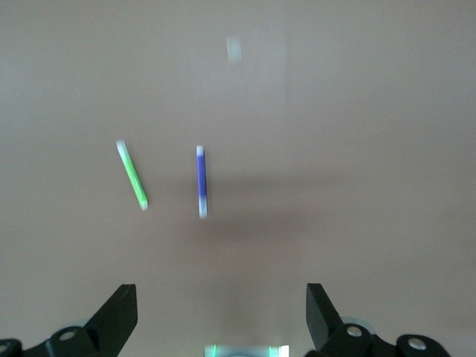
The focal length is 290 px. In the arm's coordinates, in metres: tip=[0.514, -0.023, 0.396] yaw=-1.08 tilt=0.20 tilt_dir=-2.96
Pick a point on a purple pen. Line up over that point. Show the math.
Purple pen: at (201, 154)
Spot straight below the gripper: (247, 156)
Offset right in the image ≈ -0.088 m
Offset up in the image ≈ 0.006 m
Image right, in the arm's axes = (cos(yaw), sin(yaw)) = (cos(-1.08), sin(-1.08)) = (0.471, -0.882)
Image up, in the arm's axes = (-sin(yaw), cos(yaw)) = (0.882, 0.471)
Move = offset right * image right + offset up * image up = -0.088 * (0.471, -0.882) + 0.006 * (0.882, 0.471) = (-0.036, 0.080) m
New position = tip + move = (0.514, -0.023) + (-0.036, 0.080) = (0.478, 0.057) m
Distance to move = sqrt((-0.036)^2 + 0.080^2) = 0.088 m
Lined up before moving (within 0.02 m)? 0.088 >= 0.02, so no
